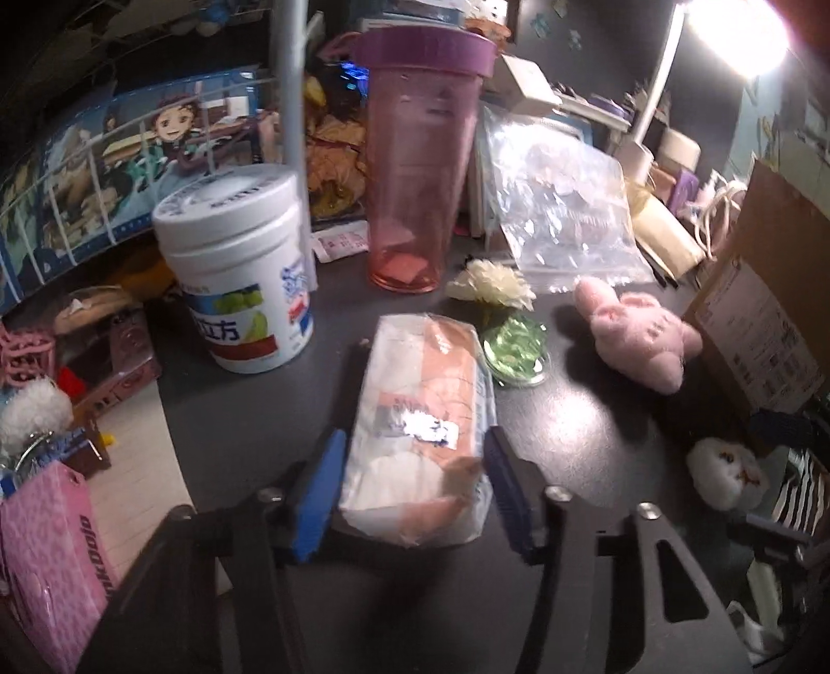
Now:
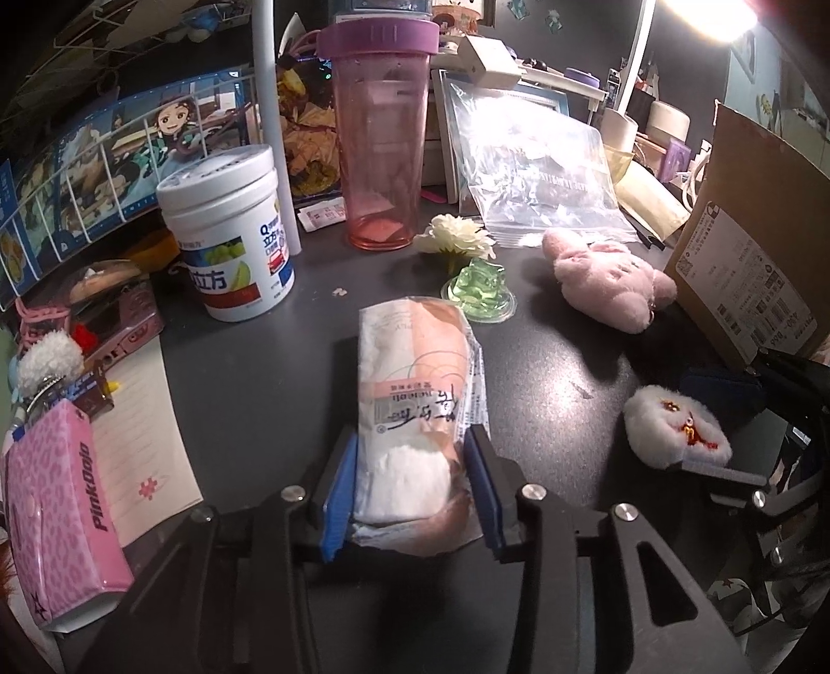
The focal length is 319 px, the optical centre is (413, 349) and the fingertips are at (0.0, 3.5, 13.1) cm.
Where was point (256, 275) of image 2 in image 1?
[273, 325]
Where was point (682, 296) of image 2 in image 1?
[705, 349]
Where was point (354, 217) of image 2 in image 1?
[378, 252]
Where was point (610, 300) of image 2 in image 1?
[648, 361]
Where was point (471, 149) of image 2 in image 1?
[504, 181]
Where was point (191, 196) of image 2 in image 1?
[199, 232]
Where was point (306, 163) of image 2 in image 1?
[320, 182]
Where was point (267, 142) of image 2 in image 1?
[287, 163]
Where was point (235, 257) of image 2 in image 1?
[251, 307]
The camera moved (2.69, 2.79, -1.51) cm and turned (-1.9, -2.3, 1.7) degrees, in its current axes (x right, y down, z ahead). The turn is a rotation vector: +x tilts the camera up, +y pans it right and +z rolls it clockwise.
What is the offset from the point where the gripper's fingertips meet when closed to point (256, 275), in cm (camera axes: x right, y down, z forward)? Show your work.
Match in image 1: (273, 325)
Lens distortion: too large to triangulate
Depth by eye ≈ 16.1 cm
Right of the camera ≈ -8.9 cm
Down from the camera ≈ -4.2 cm
Offset = (right, down, depth) - fingertips = (-8.9, -4.2, 16.1) - (0.0, 3.5, 13.1) = (-8.9, -7.7, 3.0) cm
Is that point where the fingertips would close? no
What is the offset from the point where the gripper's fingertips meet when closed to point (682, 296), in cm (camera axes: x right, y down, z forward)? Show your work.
Match in image 1: (705, 349)
Lens distortion: too large to triangulate
Depth by eye ≈ 19.9 cm
Right of the camera ≈ 23.3 cm
Down from the camera ≈ -4.6 cm
Offset = (right, down, depth) - fingertips = (23.3, -4.6, 19.9) - (0.0, 3.5, 13.1) = (23.3, -8.1, 6.8) cm
Is that point where the fingertips would close? no
